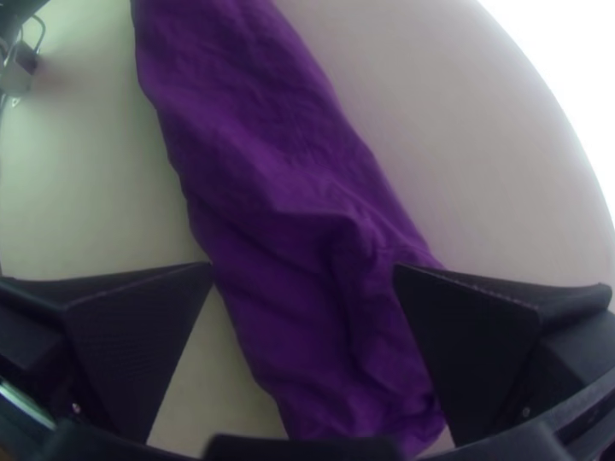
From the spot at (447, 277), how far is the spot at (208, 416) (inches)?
Straight line: 9.5 inches.

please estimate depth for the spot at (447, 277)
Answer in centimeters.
The spot at (447, 277) sits about 7.3 centimeters away.

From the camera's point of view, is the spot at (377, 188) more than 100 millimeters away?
yep

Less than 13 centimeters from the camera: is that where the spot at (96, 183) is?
nope

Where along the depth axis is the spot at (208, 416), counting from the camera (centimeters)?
Approximately 21.1 centimeters.

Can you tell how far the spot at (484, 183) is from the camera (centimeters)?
That's 23.3 centimeters.

